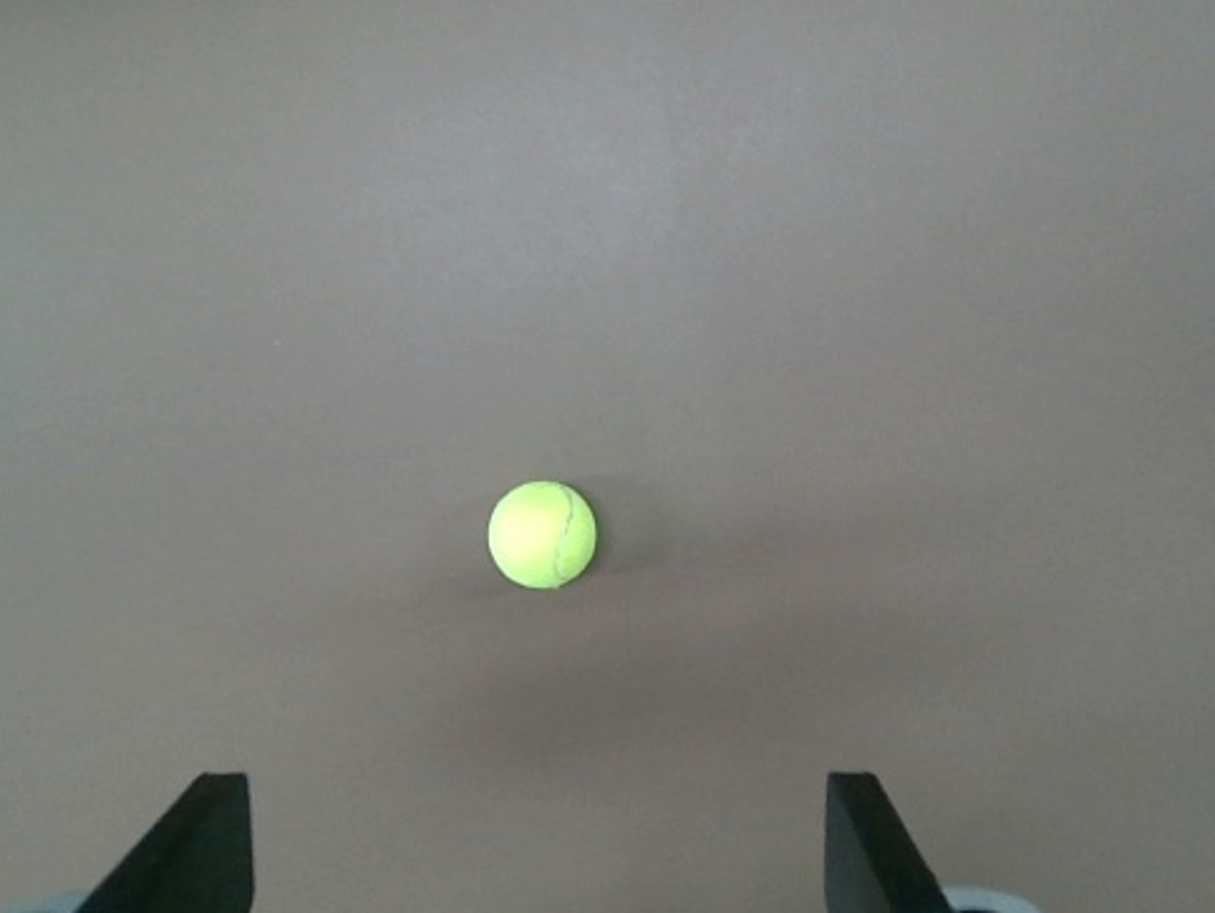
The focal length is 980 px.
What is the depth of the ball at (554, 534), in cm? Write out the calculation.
Actual span ≈ 6.7 cm
Edges: (487, 534), (598, 534)
Apparent span = 598 - 487 = 111 px
Depth = focal length · actual span / apparent span = 980 · 6.7 / 111 = 59.2 cm
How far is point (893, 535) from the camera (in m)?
0.629
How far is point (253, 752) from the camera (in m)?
0.657
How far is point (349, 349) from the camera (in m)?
0.629
